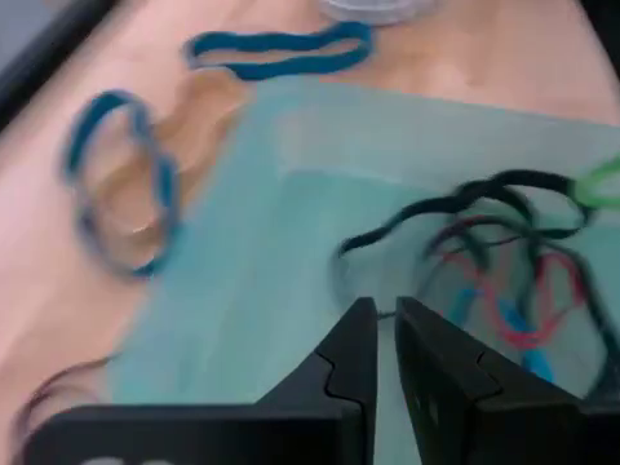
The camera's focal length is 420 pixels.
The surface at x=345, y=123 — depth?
That's 9.8 inches.
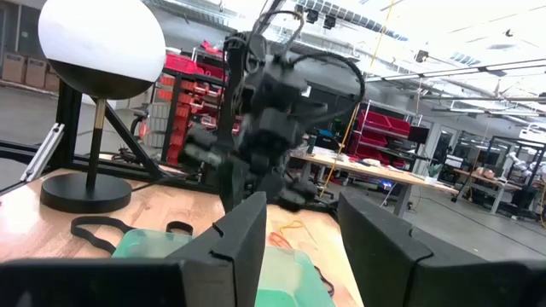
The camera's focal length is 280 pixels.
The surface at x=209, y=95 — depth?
That's 105.0 inches.
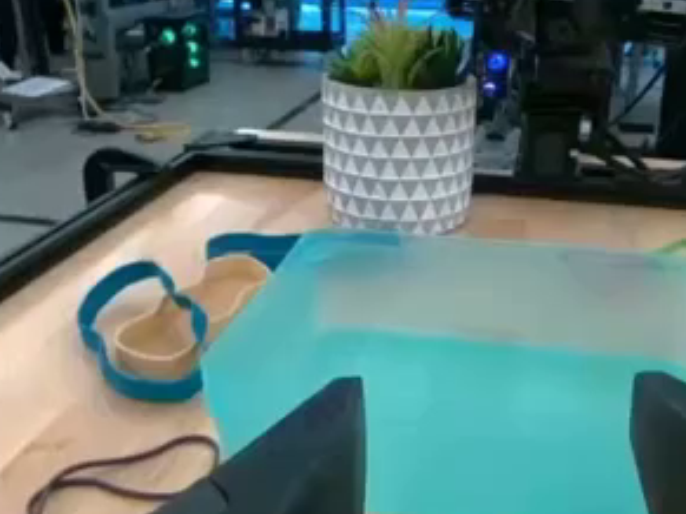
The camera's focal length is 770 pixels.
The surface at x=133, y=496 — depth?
That's 14.1 inches.
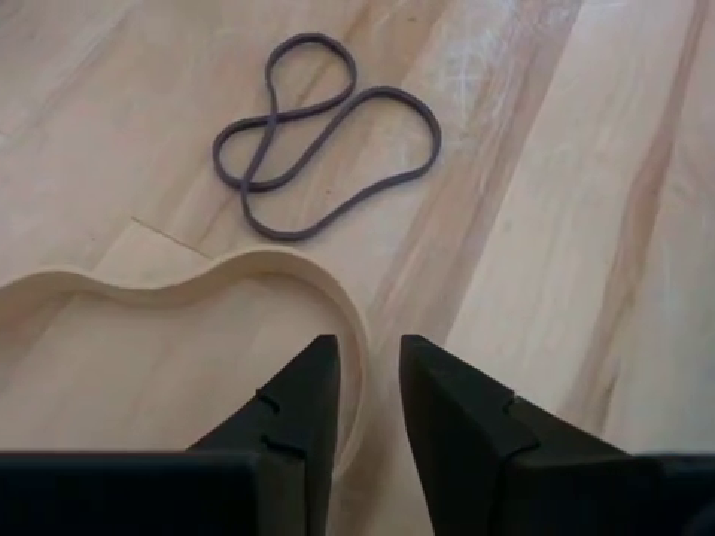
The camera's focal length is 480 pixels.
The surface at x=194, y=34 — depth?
That's 5.9 inches.
